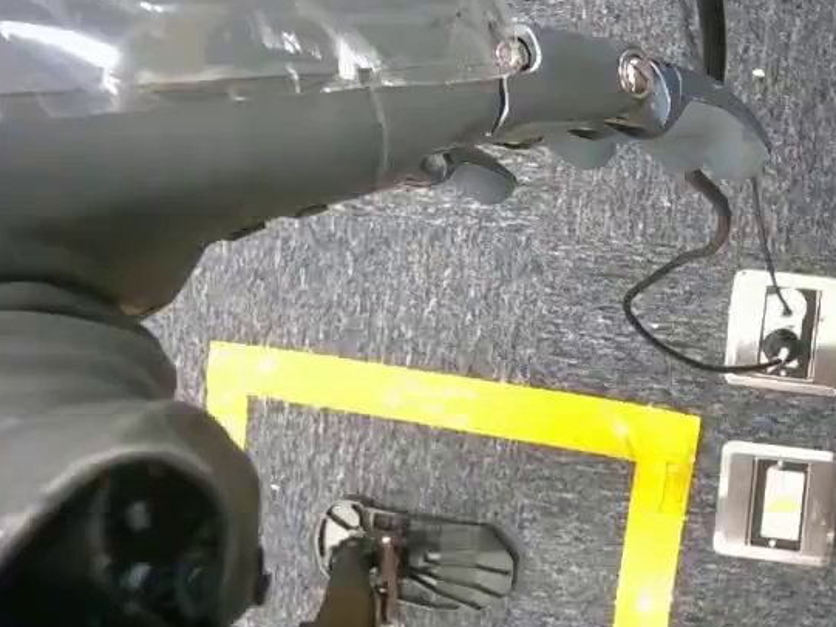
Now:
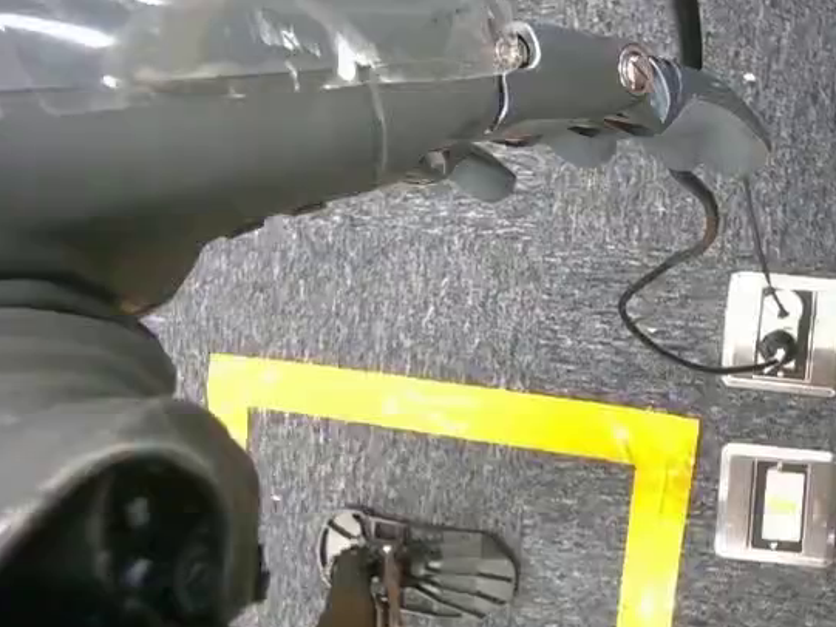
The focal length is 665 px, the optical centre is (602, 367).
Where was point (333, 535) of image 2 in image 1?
[331, 525]
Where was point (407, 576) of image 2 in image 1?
[405, 567]
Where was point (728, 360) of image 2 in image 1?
[731, 358]
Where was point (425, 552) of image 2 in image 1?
[424, 543]
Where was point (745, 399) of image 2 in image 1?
[747, 397]
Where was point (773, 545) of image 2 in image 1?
[771, 543]
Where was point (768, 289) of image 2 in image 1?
[773, 287]
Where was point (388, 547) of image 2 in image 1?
[387, 538]
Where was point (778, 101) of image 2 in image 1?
[786, 97]
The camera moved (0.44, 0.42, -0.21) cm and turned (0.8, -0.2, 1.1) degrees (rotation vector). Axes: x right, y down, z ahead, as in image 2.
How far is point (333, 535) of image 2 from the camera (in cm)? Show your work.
Same point in image 1: (331, 525)
Lens distortion: small
With the camera's turn undone = (331, 525) rotated by (-0.8, 0.2, -1.1) degrees = (336, 540)
Shift in y = 540 − 535 = 5 px, too small to triangulate
Estimated depth ≈ 74.7 cm
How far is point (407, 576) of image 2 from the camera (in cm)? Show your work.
Same point in image 1: (405, 567)
Lens distortion: small
With the camera's turn undone = (405, 567) rotated by (-0.8, 0.2, -1.1) degrees = (411, 581)
Shift in y = 581 − 576 = 5 px, too small to triangulate
Estimated depth ≈ 72.4 cm
